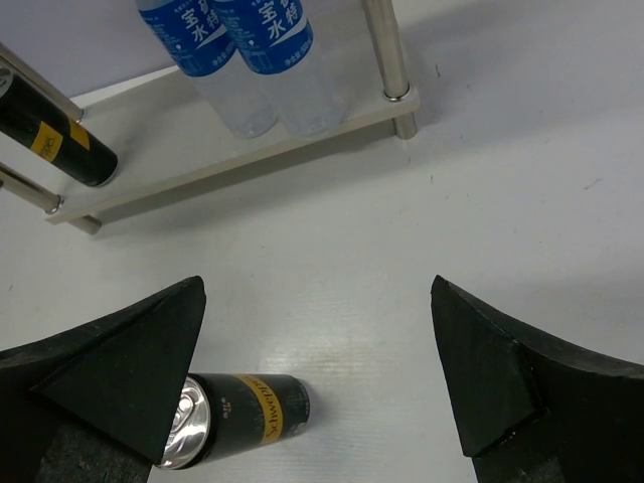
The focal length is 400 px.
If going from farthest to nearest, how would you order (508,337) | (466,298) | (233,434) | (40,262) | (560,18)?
(40,262), (560,18), (233,434), (466,298), (508,337)

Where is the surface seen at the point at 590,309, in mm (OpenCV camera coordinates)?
(218, 59, 329)

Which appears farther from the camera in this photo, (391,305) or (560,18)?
(560,18)

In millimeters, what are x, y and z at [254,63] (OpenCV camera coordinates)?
(-65, -149, 334)

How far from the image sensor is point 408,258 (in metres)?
0.399

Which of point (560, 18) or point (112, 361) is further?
point (560, 18)

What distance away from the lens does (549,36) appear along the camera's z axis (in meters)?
0.461

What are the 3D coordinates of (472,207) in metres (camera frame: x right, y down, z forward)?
(0.144, -0.032, 0.400)

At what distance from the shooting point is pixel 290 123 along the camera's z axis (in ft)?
1.340

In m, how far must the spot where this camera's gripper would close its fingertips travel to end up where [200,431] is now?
0.150

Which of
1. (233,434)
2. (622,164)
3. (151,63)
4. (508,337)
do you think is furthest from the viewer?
(151,63)

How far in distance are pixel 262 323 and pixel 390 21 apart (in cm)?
31.3

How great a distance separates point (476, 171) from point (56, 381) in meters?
0.413

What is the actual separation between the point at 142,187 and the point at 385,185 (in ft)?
0.957

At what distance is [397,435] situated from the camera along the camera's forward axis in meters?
0.334

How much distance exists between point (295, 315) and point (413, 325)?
0.121 meters

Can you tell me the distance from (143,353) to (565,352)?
9.9 centimetres

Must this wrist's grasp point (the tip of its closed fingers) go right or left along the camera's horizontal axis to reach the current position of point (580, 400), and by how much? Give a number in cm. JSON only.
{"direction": "right", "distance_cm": 4.2}

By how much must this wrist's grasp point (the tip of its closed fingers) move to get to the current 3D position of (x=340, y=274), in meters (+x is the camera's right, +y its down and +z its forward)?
(0.016, 0.018, 0.266)

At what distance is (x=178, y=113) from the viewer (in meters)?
0.515

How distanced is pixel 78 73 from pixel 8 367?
2.719 ft

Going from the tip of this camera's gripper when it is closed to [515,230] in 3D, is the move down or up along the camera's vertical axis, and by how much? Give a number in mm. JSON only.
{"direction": "up", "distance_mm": 27}

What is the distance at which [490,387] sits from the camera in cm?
9.2

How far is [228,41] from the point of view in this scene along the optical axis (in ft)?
1.184

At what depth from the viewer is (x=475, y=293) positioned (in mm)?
364

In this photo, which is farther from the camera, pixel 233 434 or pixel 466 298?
pixel 233 434

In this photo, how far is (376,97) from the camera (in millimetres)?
417
